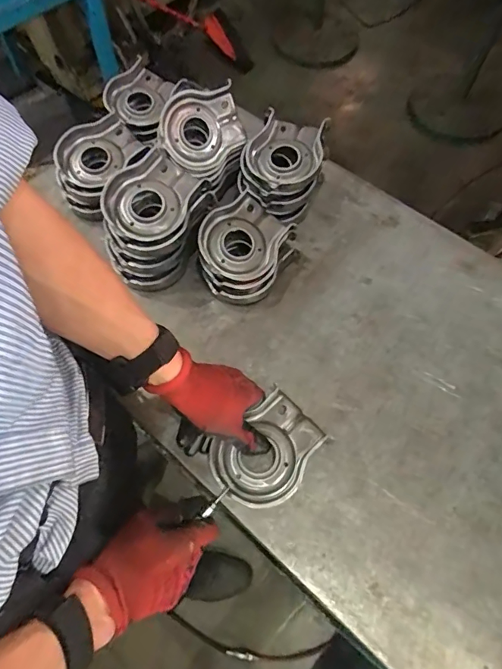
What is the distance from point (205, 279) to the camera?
1.871 ft

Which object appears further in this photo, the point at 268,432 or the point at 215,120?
the point at 215,120

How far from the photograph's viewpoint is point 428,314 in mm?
568

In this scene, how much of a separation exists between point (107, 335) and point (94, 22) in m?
1.214

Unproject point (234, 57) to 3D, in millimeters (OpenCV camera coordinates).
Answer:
(-79, -1353, 2032)

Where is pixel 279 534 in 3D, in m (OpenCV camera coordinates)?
(0.030, 0.210, 0.451)

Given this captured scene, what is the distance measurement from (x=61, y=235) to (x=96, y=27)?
1.187 metres

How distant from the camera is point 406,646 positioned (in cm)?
40.9

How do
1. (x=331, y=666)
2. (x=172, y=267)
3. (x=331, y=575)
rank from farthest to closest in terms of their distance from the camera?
1. (x=331, y=666)
2. (x=172, y=267)
3. (x=331, y=575)

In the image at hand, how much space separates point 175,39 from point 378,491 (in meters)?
2.239

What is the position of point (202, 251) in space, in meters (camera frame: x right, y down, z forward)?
(-0.062, -0.107, 0.543)

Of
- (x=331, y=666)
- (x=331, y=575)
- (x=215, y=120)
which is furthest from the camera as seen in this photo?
(x=331, y=666)

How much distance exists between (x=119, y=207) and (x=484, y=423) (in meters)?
0.517

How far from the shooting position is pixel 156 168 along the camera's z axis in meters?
0.543

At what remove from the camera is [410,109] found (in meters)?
2.054

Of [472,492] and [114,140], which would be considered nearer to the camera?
[472,492]

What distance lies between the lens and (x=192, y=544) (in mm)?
405

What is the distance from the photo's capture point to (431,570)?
0.439 m

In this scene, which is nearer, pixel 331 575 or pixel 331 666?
pixel 331 575

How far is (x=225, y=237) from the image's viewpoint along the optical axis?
0.577 meters

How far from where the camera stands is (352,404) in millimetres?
518

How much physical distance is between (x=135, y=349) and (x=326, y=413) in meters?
0.257

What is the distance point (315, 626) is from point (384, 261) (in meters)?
0.921
